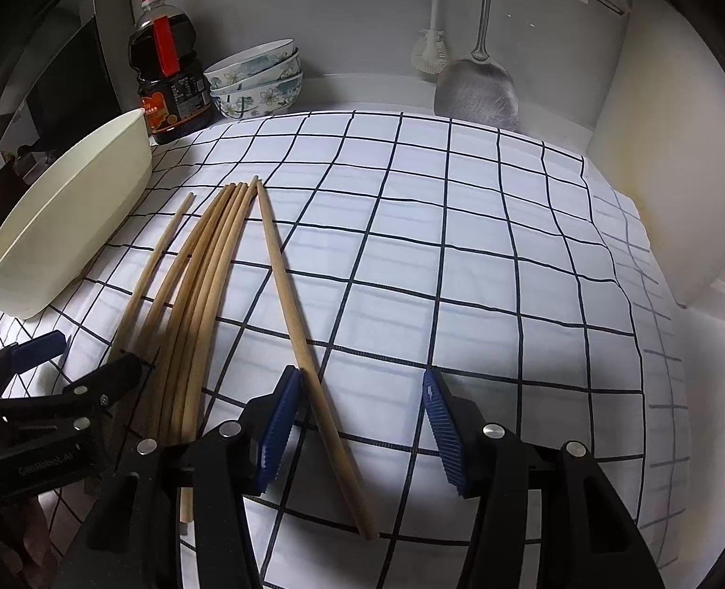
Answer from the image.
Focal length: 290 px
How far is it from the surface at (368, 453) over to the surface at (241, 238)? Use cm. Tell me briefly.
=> Around 15.0 cm.
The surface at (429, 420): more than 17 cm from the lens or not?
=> nope
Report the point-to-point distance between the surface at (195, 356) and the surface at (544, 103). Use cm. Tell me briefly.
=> That's roughly 46.8 cm.
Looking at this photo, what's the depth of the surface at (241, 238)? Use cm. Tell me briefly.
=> It's roughly 17.9 cm from the lens.
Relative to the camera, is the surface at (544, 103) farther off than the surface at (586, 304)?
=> yep
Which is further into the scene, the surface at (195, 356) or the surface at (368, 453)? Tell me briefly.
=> My answer is the surface at (195, 356).
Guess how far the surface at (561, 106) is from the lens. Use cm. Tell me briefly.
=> That's 26.6 cm.
